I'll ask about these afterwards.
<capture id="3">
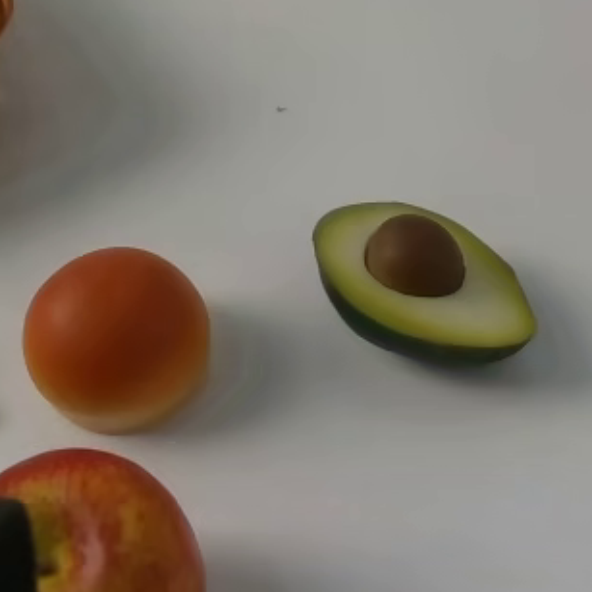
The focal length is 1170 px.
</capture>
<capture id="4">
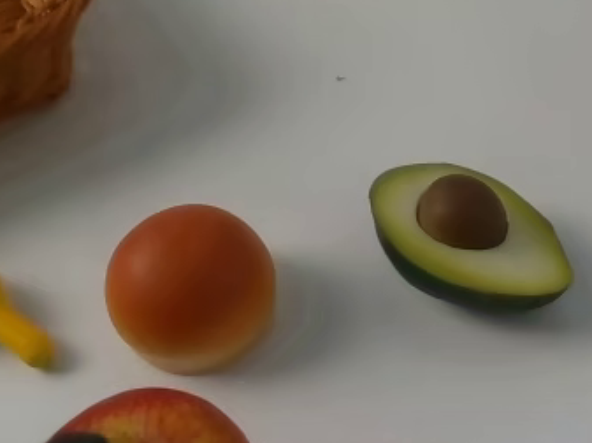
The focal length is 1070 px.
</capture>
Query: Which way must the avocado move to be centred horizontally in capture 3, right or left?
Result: left
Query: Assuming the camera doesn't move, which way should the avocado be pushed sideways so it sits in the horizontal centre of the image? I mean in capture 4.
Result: left
